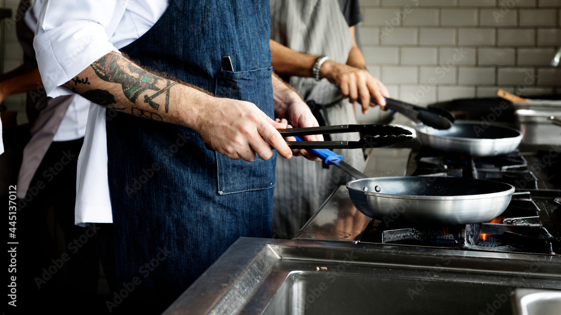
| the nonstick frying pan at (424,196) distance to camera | 100 cm |
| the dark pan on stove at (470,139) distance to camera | 156 cm |
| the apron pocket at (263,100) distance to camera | 129 cm |
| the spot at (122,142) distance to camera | 121 cm |
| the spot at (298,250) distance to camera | 99 cm |
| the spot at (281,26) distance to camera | 195 cm |
